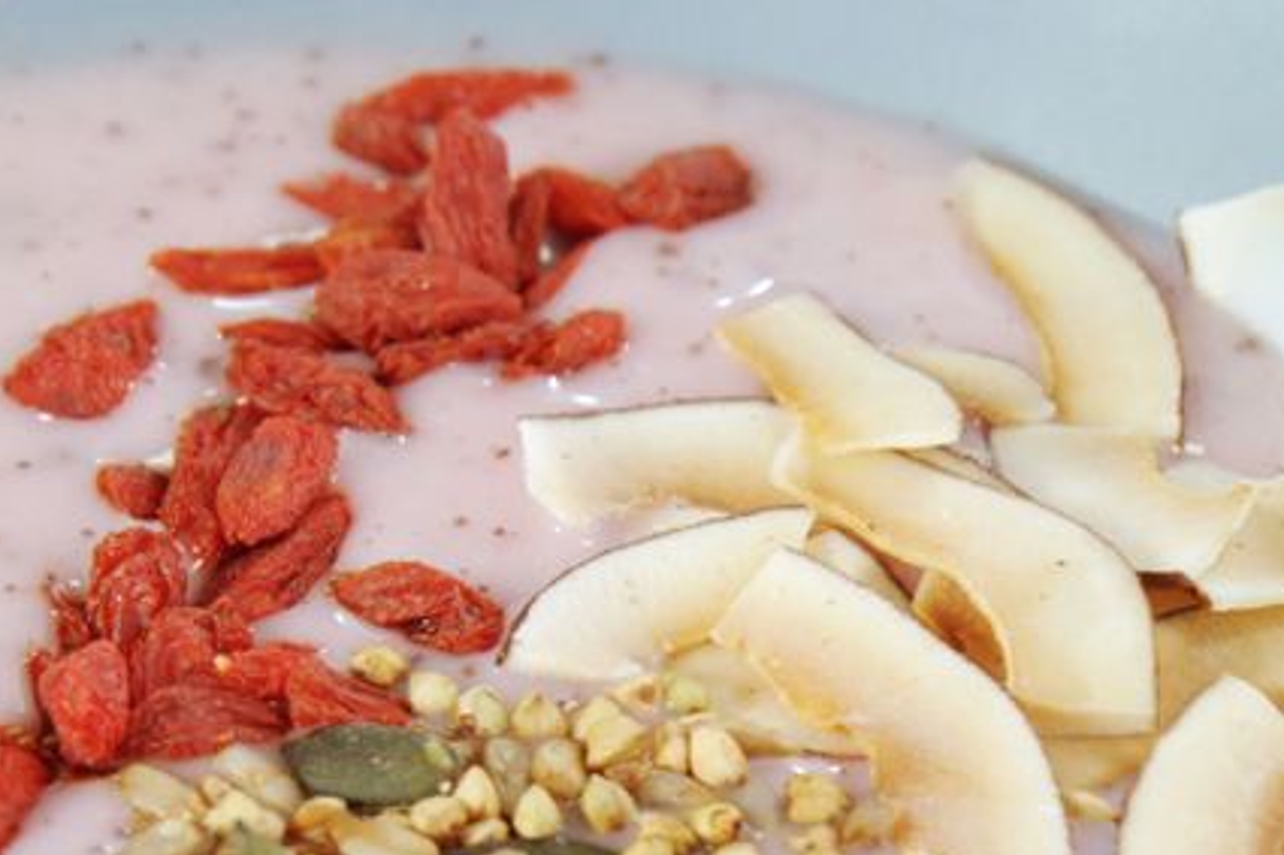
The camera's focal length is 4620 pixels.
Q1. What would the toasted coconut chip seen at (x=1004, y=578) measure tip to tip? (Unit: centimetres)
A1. 2.8 cm

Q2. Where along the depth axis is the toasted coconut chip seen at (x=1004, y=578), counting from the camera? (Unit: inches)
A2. 11.6 in

